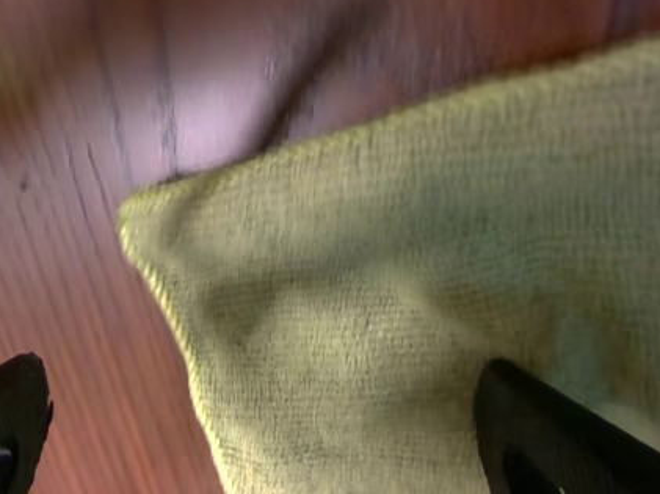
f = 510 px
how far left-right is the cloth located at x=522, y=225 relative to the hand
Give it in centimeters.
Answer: 4.5 centimeters to the right.
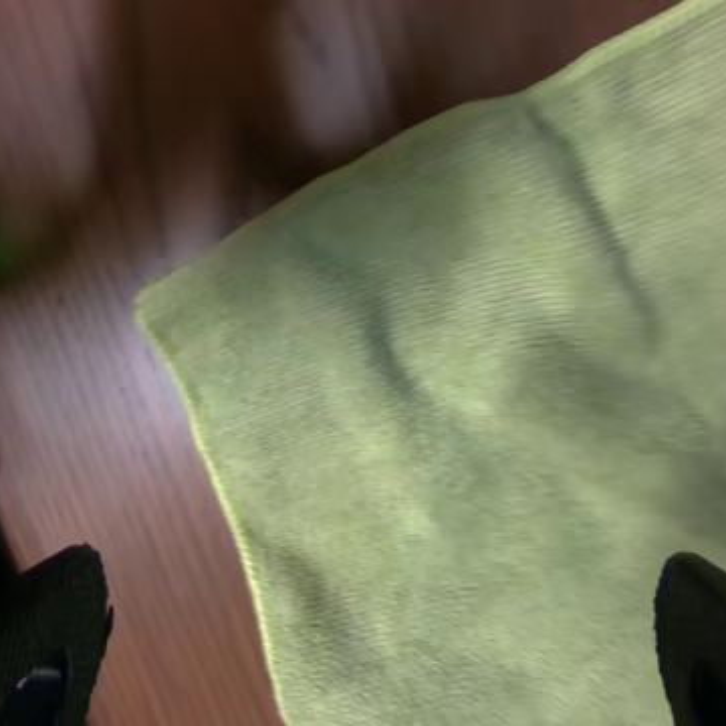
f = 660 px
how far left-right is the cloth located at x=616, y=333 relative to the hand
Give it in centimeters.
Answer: 6.6 centimeters to the right.
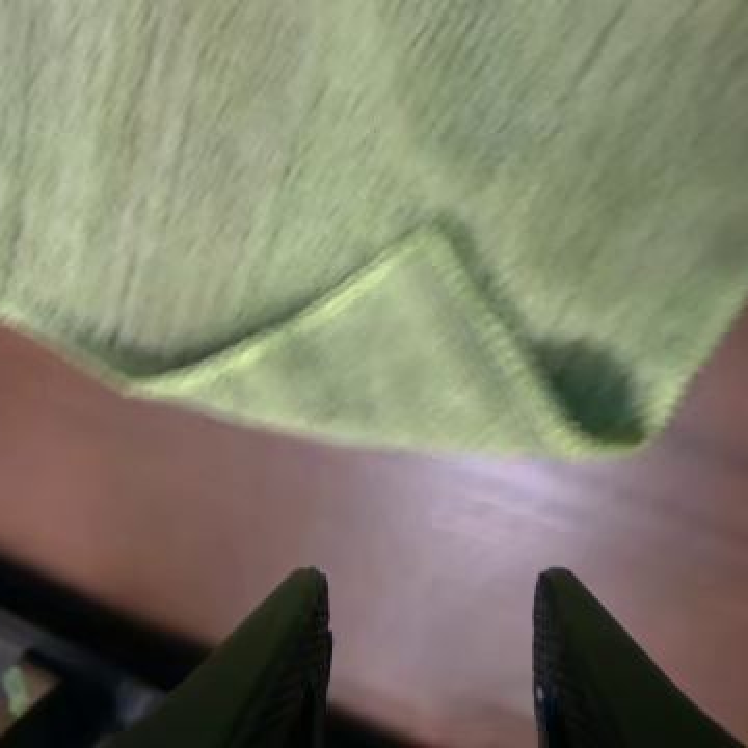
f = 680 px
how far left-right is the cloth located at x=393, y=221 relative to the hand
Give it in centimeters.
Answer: 0.8 centimeters to the left.
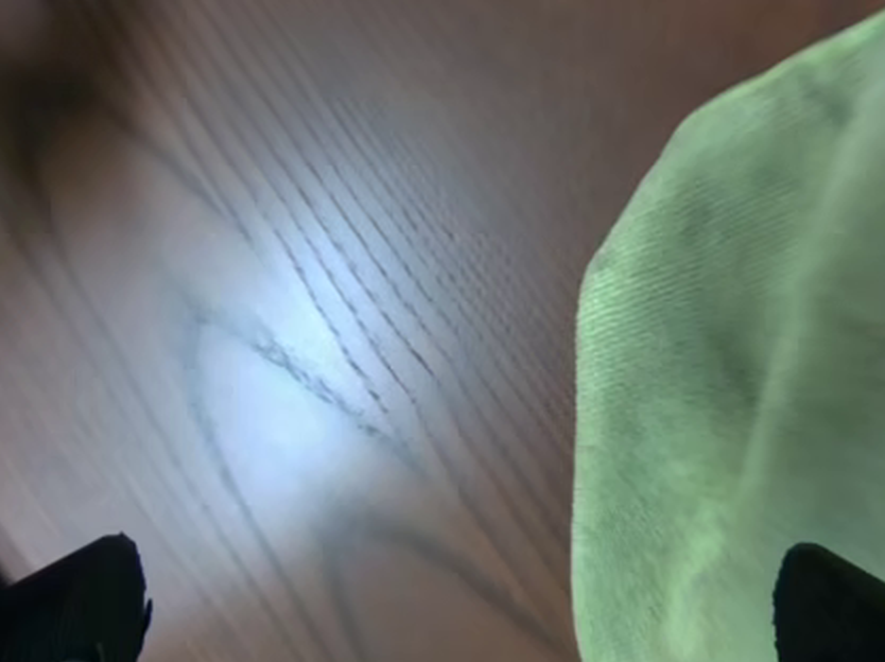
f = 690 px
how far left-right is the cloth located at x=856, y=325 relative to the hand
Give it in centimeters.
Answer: 11.7 centimeters to the right.
